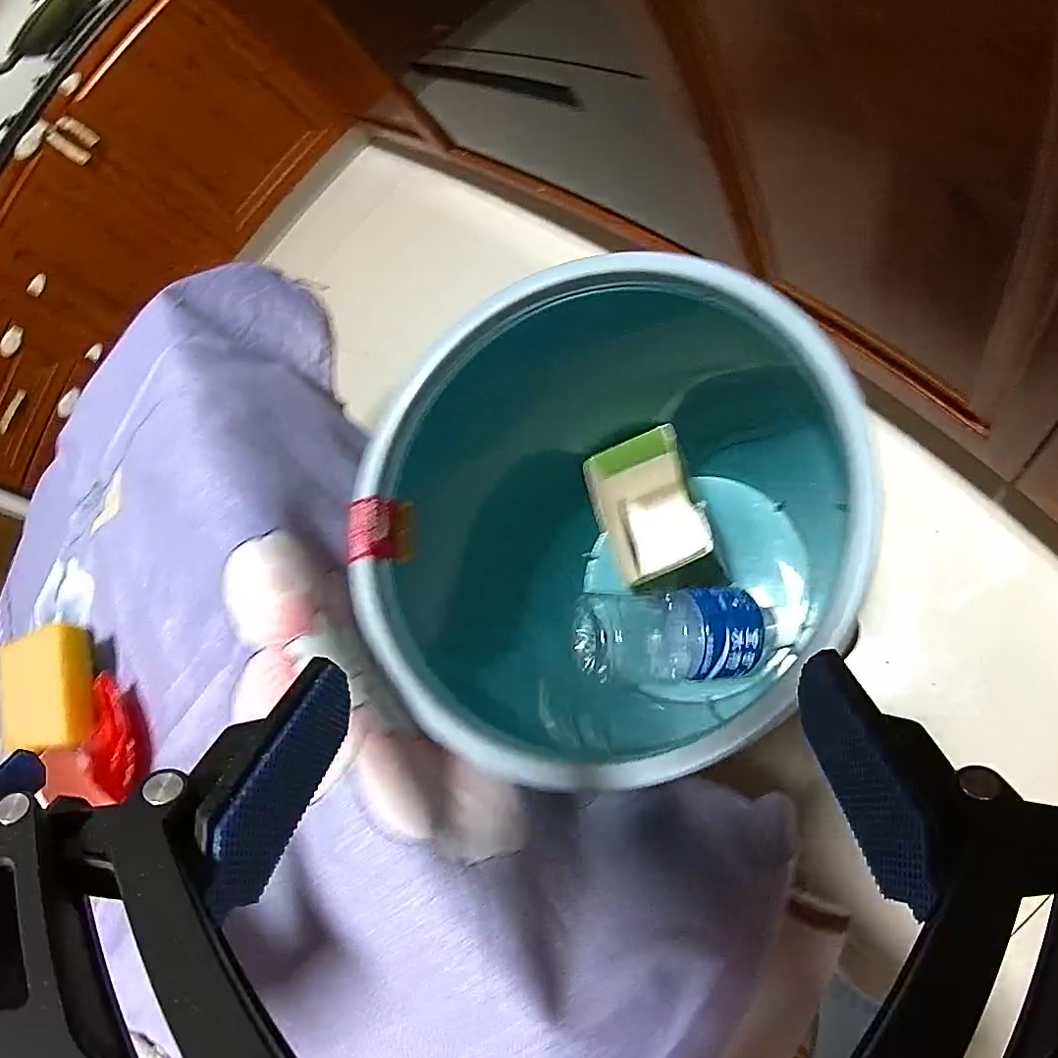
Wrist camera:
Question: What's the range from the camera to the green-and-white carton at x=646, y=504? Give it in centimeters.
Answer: 38.8 centimeters

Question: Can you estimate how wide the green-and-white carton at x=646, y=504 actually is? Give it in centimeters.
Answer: 6.4 centimeters

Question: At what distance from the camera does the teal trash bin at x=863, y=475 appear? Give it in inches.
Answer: 7.7 inches

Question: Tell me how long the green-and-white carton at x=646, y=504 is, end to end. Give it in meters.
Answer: 0.094 meters

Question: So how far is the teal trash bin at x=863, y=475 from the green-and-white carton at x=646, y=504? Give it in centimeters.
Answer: 19.9 centimeters

